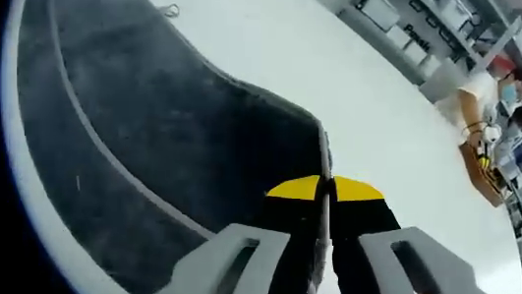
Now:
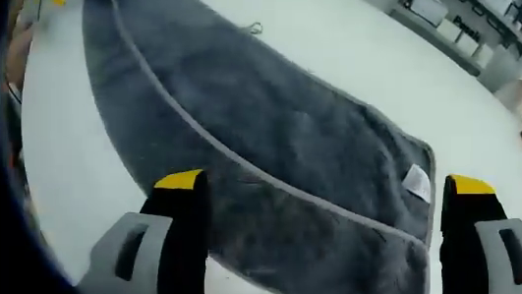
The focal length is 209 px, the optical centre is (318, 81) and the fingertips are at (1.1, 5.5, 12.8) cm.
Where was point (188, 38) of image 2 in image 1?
[104, 17]
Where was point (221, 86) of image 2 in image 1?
[116, 71]
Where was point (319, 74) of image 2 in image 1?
[227, 65]
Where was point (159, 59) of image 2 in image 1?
[71, 39]
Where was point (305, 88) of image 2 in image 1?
[200, 79]
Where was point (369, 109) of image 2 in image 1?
[269, 101]
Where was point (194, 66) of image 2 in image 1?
[98, 48]
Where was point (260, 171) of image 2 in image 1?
[123, 169]
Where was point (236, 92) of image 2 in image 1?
[128, 80]
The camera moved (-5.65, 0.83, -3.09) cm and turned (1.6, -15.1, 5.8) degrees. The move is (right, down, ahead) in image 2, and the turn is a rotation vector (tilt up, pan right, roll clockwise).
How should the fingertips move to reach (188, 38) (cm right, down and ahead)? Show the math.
Same point in image 1: (104, 17)
Lens distortion: too large to triangulate
Depth by eye: about 25.5 cm
Right of the camera: about -18.9 cm
Down from the camera: about -6.2 cm
Offset = (right, down, depth) - fingertips = (-18.9, -6.2, 25.5) - (1.1, 5.5, 12.8) = (-20.0, -11.7, 12.7) cm
Between the fingers? no
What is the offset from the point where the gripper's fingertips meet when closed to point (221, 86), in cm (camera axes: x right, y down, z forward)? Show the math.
Same point in image 1: (116, 71)
Lens distortion: too large to triangulate
Depth by eye: about 21.8 cm
Right of the camera: about -11.0 cm
Down from the camera: about 0.5 cm
Offset = (right, down, depth) - fingertips = (-11.0, 0.5, 21.8) - (1.1, 5.5, 12.8) = (-12.1, -5.0, 9.0) cm
Between the fingers? no
